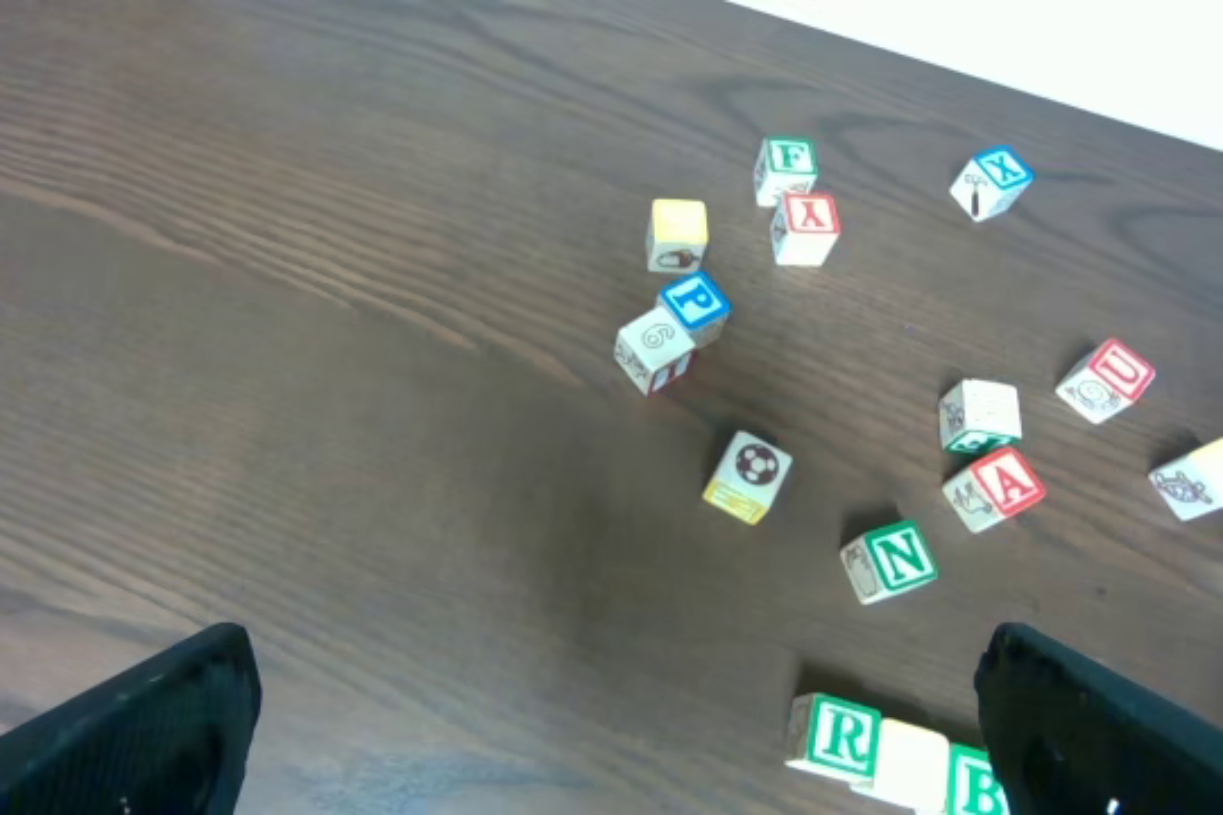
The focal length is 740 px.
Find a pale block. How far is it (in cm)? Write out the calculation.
Position in the image: (655, 347)
Opposite edges: (625, 372), (681, 329)
Size in pixels = sqrt((681 - 625)^2 + (372 - 329)^2) = 71 px
Real size ≈ 3.7 cm
Distance from the camera = focal length * real size / size in pixels = 740 * 3.7 / 71 = 38.6 cm
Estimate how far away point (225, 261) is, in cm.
41.5
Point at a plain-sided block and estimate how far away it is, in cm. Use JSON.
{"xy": [977, 406], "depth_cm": 38.2}
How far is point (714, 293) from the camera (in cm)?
39.7
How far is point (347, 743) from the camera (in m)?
0.316
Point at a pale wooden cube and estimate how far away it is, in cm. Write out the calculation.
Position in the image: (1208, 478)
Opposite edges: (1194, 453), (1219, 508)
Size in pixels = sqrt((1219 - 1194)^2 + (508 - 453)^2) = 60 px
Real size ≈ 3.1 cm
Distance from the camera = focal length * real size / size in pixels = 740 * 3.1 / 60 = 38.2 cm
